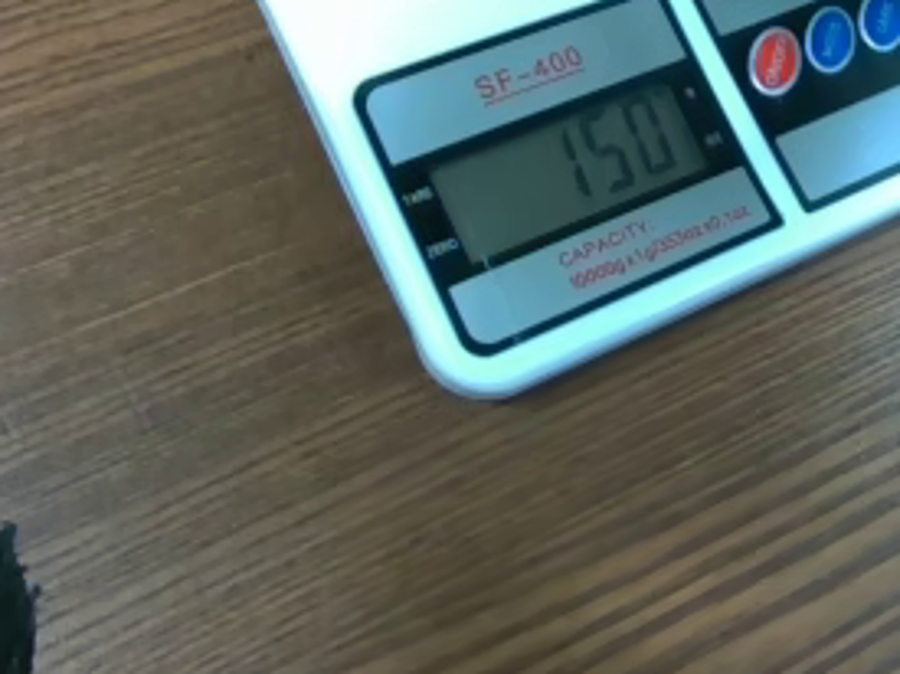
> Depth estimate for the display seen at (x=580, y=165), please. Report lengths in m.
0.200 m
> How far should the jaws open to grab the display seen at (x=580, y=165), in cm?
2.0 cm
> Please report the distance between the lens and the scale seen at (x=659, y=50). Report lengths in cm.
21.1 cm
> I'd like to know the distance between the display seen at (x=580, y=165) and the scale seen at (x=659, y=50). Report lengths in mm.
30 mm
